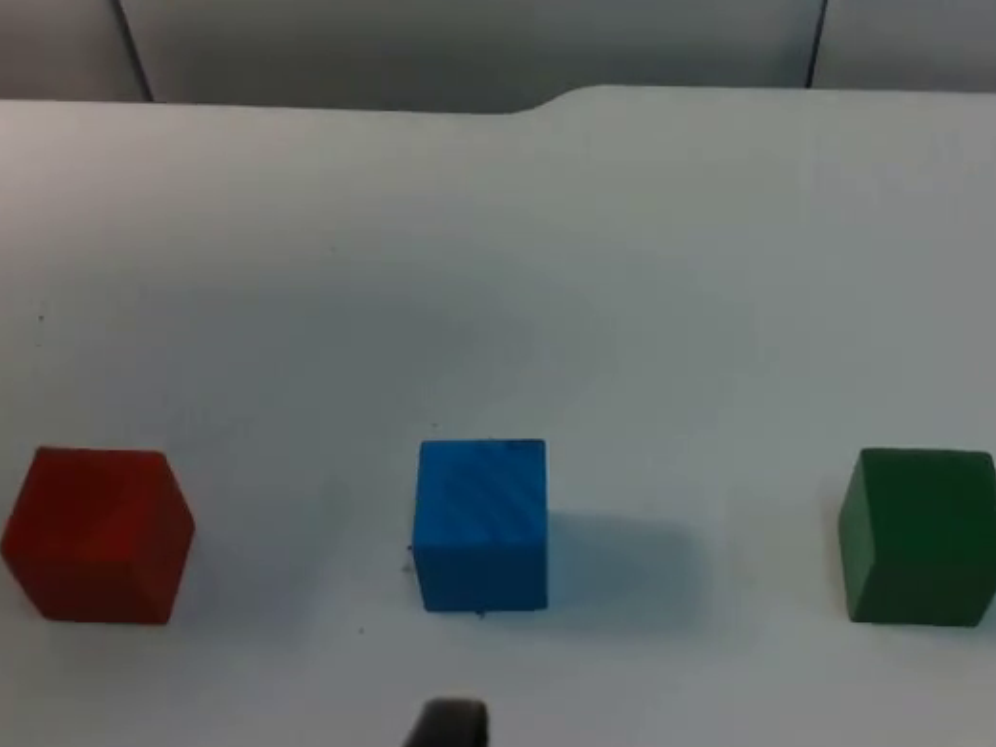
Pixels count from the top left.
Operator: The blue cube at (481, 525) wider than 2 centimetres? Reply YES or NO.
Robot: YES.
Operator: the spot where the blue cube at (481, 525) is: what camera-relative move (left/right, up/down, forward/back) gets the green cube at (922, 535) there? Use cm. Positive means right and up and forward.
Robot: [-15.9, 0.3, 0.5]
